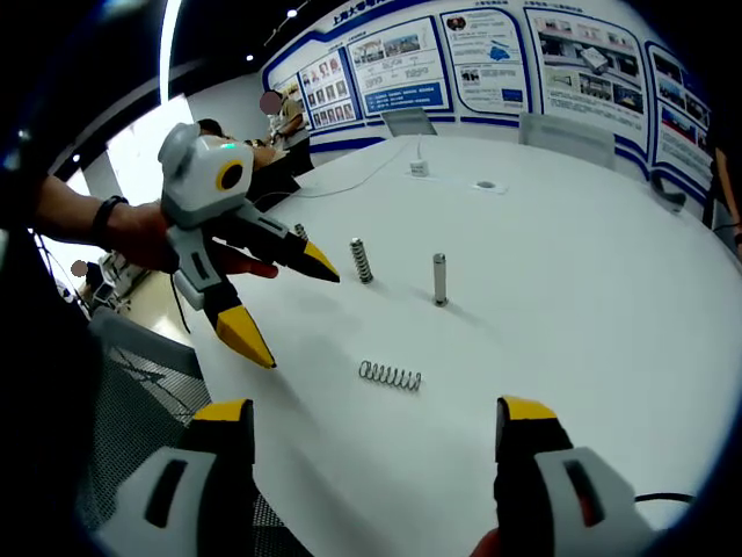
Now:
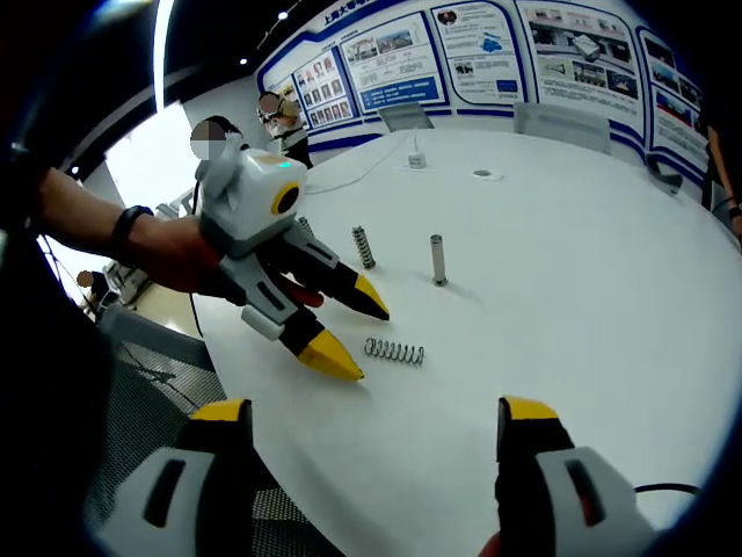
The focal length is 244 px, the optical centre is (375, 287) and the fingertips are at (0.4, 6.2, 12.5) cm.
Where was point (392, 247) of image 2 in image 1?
[392, 262]
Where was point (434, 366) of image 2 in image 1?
[431, 390]
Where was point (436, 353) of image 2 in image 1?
[433, 377]
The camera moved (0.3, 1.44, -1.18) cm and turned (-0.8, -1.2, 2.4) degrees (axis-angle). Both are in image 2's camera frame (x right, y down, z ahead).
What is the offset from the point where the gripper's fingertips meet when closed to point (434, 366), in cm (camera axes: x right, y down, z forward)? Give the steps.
In image 1: (431, 390)
Lens distortion: too large to triangulate
Depth by eye ≈ 19.5 cm
Right of the camera ≈ 4.9 cm
Down from the camera ≈ 6.6 cm
Offset = (right, down, depth) - fingertips = (4.9, 6.6, 19.5) - (0.4, 6.2, 12.5) = (4.5, 0.4, 7.0) cm
Between the fingers? no
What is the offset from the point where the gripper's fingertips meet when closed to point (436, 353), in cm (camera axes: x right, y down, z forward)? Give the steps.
In image 1: (433, 377)
Lens distortion: too large to triangulate
Depth by eye ≈ 20.3 cm
Right of the camera ≈ 5.3 cm
Down from the camera ≈ 5.7 cm
Offset = (right, down, depth) - fingertips = (5.3, 5.7, 20.3) - (0.4, 6.2, 12.5) = (4.9, -0.5, 7.8) cm
Between the fingers? no
